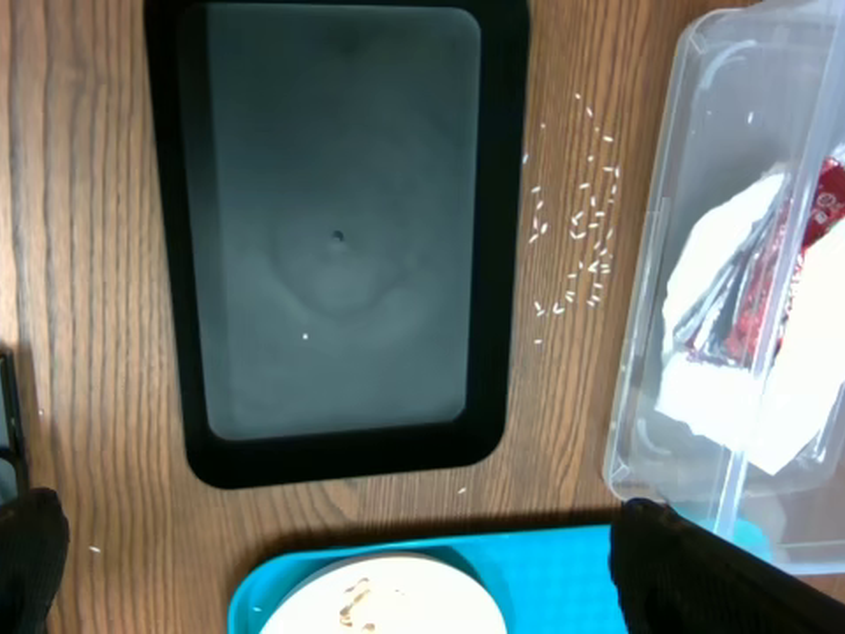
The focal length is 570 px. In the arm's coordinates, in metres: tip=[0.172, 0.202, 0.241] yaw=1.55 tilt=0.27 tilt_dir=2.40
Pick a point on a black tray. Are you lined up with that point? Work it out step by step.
Black tray: at (337, 108)
Going straight down, the gripper lands at: (264, 269)
Error right in the picture ≈ 0.042 m
Error up in the picture ≈ 0.090 m
Picture right, in the arm's axes = (cos(yaw), sin(yaw)) = (cos(1.55), sin(1.55)) = (0.021, 1.000)
Picture up, in the arm's axes = (-sin(yaw), cos(yaw)) = (-1.000, 0.021)
Move = error right * picture right + error up * picture up = 0.042 * (0.021, 1.000) + 0.090 * (-1.000, 0.021) = (-0.089, 0.044) m
Goal = tip + move = (0.172, 0.202) + (-0.089, 0.044) = (0.083, 0.246) m
Distance to move = sqrt((-0.089)^2 + 0.044^2) = 0.099 m
Lined up (within 0.02 m)? 0.099 >= 0.02, so no
